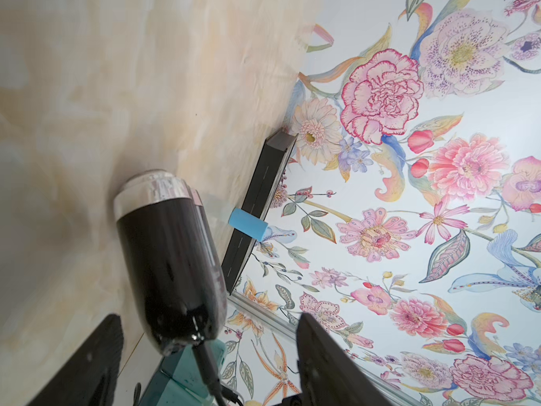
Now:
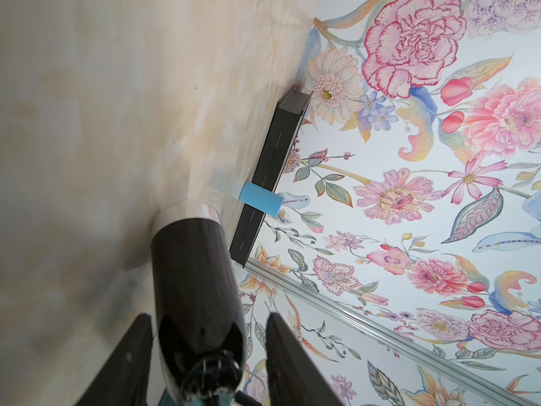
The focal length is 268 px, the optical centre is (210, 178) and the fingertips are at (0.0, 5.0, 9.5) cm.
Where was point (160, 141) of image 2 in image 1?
[170, 147]
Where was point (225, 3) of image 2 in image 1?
[220, 60]
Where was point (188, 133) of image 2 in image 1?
[189, 147]
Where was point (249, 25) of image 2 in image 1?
[238, 75]
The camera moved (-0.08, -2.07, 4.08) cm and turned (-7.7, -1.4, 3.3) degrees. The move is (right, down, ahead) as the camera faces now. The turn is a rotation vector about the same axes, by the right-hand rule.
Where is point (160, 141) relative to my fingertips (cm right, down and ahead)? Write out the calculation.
In image 1: (170, 147)
Lens distortion: small
Corrected for the turn = (170, 147) rotated by (7.7, 1.4, -3.3) degrees = (173, 112)
Shift in y = 112 - 141 = -29 px
Pixels from centre = 112 - 178 = -66 px
Depth = (focal length * move down - pixels from centre * move ahead) / shift = (268 * (-2.07) - (-66) * 4.08) / (-29) = (-554.76 - (-269.28)) / (-29) = -285.48 / (-29) = 9.8 cm
Right of the camera = (x - centre x) * depth / focal length = (160 - 210) * 9.8 / 268 = -1.8 cm
Down from the camera = (y - centre y) * depth / focal length = (141 - 178) * 9.8 / 268 = -1.4 cm
Offset = (right, down, depth) - fingertips = (-1.8, -1.4, 9.8) - (0.0, 5.0, 9.5) = (-1.8, -6.4, 0.3) cm
If I closed now, would that point be between the fingertips? no
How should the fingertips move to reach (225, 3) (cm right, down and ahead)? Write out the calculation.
In image 1: (220, 60)
Lens distortion: small
Corrected for the turn = (220, 60) rotated by (7.7, 1.4, -3.3) degrees = (219, 13)
Shift in y = 13 - 3 = 10 px
Pixels from centre = 13 - 178 = -165 px
Depth = (focal length * move down - pixels from centre * move ahead) / shift = (268 * (-2.07) - (-165) * 4.08) / 10 = (-554.76 - (-673.2)) / 10 = 118.44 / 10 = 11.8 cm
Right of the camera ~ 0.7 cm
Down from the camera ~ -7.2 cm
Offset = (right, down, depth) - fingertips = (0.7, -7.2, 11.8) - (0.0, 5.0, 9.5) = (0.7, -12.2, 2.3) cm
If I closed now, would that point be between the fingertips? no
